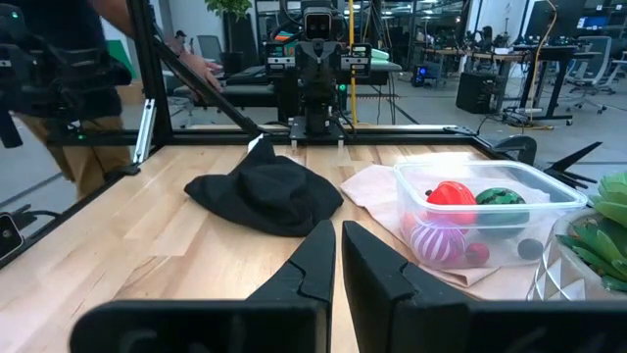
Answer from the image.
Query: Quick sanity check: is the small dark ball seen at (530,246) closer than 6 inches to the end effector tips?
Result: No
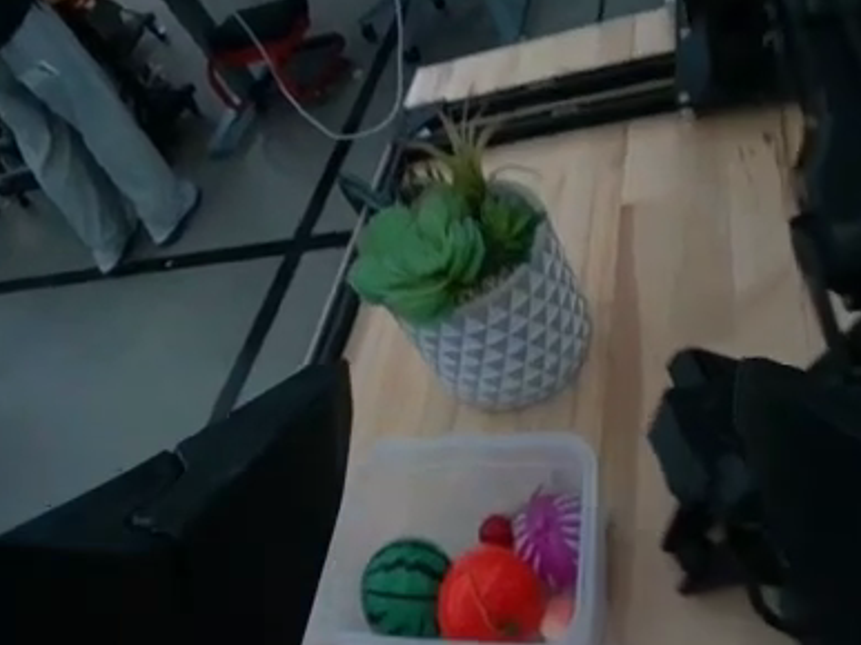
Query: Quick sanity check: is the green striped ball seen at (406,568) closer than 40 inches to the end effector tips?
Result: Yes
